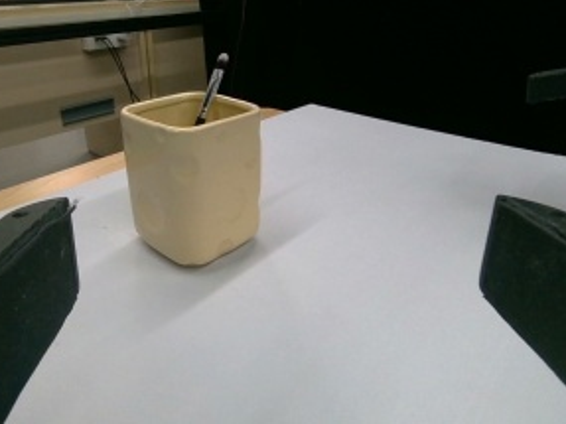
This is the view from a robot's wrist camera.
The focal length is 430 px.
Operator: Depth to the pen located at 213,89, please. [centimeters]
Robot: about 33.9 cm
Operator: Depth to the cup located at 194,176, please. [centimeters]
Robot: about 27.7 cm
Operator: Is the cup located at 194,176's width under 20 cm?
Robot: yes
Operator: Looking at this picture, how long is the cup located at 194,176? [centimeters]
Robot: about 13.8 cm
